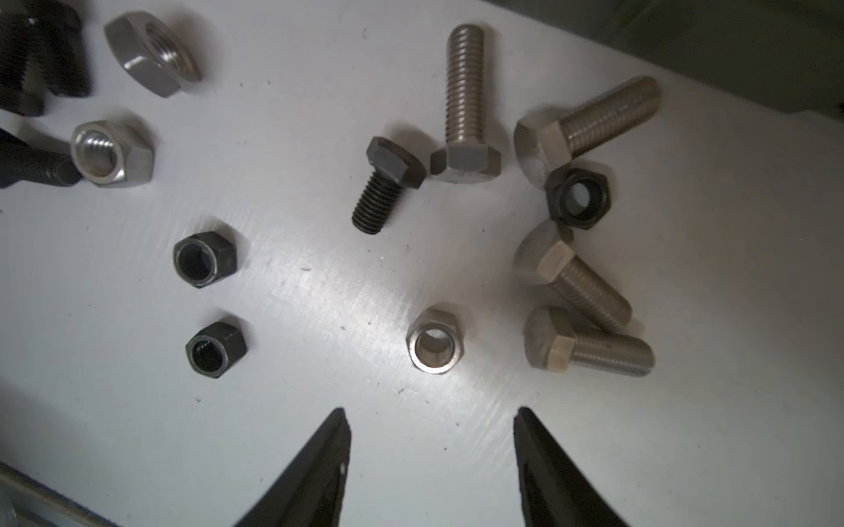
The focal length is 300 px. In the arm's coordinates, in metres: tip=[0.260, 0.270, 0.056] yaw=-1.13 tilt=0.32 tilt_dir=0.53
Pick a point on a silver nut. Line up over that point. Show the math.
Silver nut: pixel (435, 339)
Where the gripper would land: (429, 370)
Offset right in the picture ~ 0.002 m
Offset up in the picture ~ 0.011 m
Picture right, in the arm's axes = (cos(yaw), sin(yaw)) = (cos(-1.13), sin(-1.13)) = (0.427, -0.904)
Picture up, in the arm's axes = (-sin(yaw), cos(yaw)) = (0.904, 0.427)
Move = offset right * picture right + offset up * picture up = 0.002 * (0.427, -0.904) + 0.011 * (0.904, 0.427) = (0.011, 0.003) m
Goal = tip + move = (0.260, 0.270) + (0.011, 0.003) = (0.271, 0.273) m
Length of the move = sqrt(0.011**2 + 0.003**2) = 0.011 m
Lined up to begin with (within 0.02 m)? 0.011 < 0.02, so yes
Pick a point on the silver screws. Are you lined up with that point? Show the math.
Silver screws: pixel (593, 348)
Where the gripper would land: (429, 370)
Offset right in the picture ~ 0.066 m
Offset up in the picture ~ 0.014 m
Picture right, in the arm's axes = (cos(yaw), sin(yaw)) = (cos(-1.13), sin(-1.13)) = (0.427, -0.904)
Picture up, in the arm's axes = (-sin(yaw), cos(yaw)) = (0.904, 0.427)
Move = offset right * picture right + offset up * picture up = 0.066 * (0.427, -0.904) + 0.014 * (0.904, 0.427) = (0.041, -0.054) m
Goal = tip + move = (0.260, 0.270) + (0.041, -0.054) = (0.301, 0.216) m
Length of the move = sqrt(0.041**2 + (-0.054)**2) = 0.068 m
Lined up (within 0.02 m)? 0.068 >= 0.02, so no
